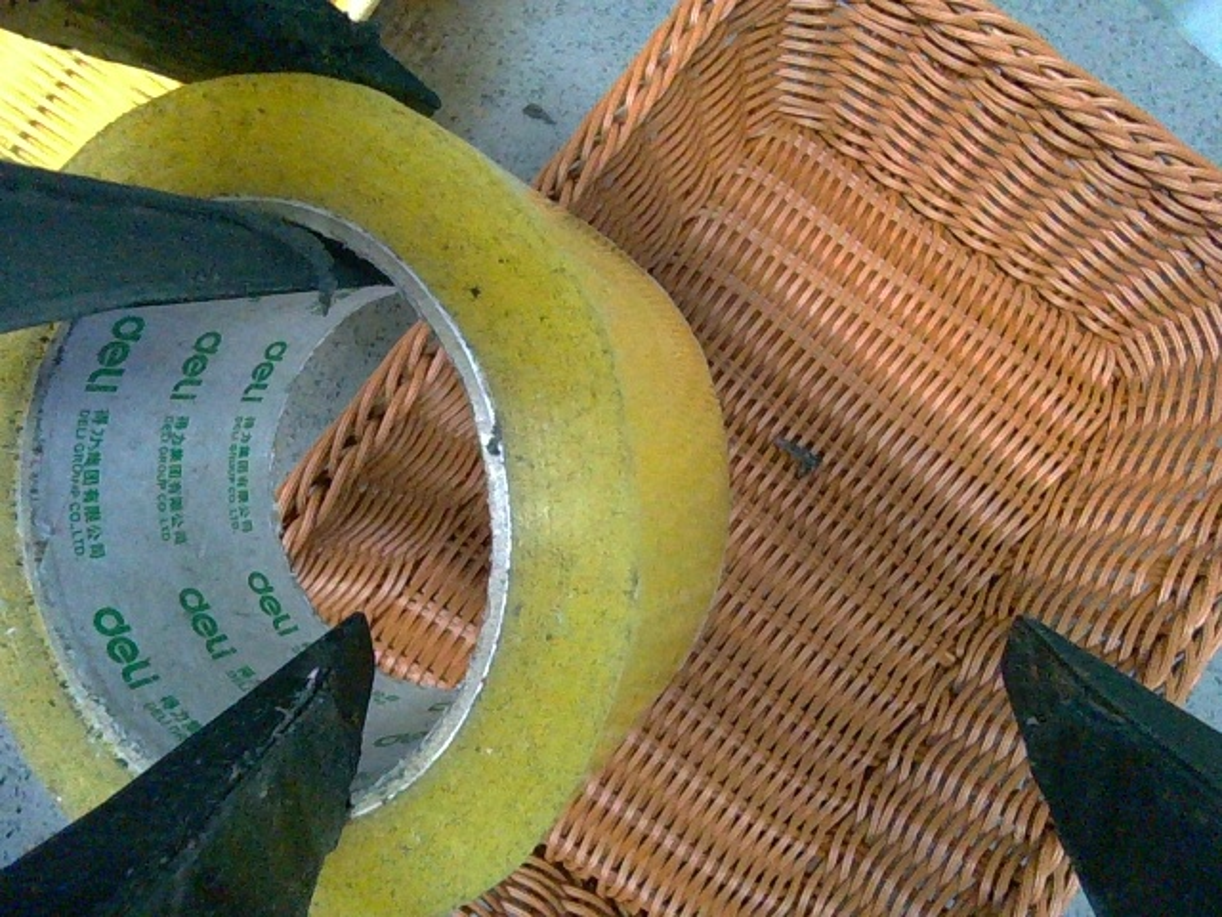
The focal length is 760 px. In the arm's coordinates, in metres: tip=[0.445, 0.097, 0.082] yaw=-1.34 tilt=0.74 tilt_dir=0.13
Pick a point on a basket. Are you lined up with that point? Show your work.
Basket: at (917, 478)
Spot straight below the gripper: (671, 638)
Offset right in the picture ≈ 0.116 m
Offset up in the picture ≈ 0.056 m
Picture right, in the arm's axes = (cos(yaw), sin(yaw)) = (cos(-1.34), sin(-1.34)) = (0.229, -0.973)
Picture up, in the arm's axes = (-sin(yaw), cos(yaw)) = (0.973, 0.229)
Move = offset right × picture right + offset up × picture up = 0.116 × (0.229, -0.973) + 0.056 × (0.973, 0.229) = (0.081, -0.100) m
New position = tip + move = (0.445, 0.097) + (0.081, -0.100) = (0.526, -0.003) m
Length of the move = √(0.081² + (-0.100)²) = 0.129 m
Lined up (within 0.02 m)? 0.129 ≥ 0.02, so no
